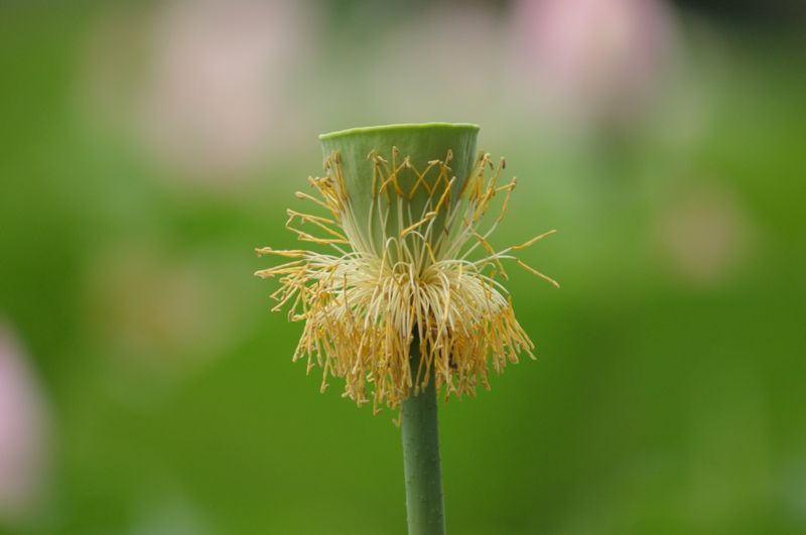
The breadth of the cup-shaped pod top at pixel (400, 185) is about 1.4 in.
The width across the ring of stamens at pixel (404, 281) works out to 2.5 in.
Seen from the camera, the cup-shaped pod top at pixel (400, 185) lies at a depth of 11.7 in.
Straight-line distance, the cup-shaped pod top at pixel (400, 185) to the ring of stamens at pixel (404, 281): 1.0 in.
